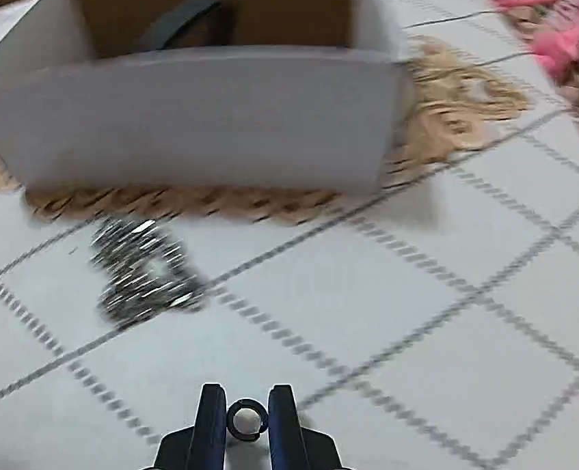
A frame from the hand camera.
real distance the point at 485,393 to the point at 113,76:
173 millimeters.
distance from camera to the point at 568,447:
122 millimeters.
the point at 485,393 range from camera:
135 millimeters.
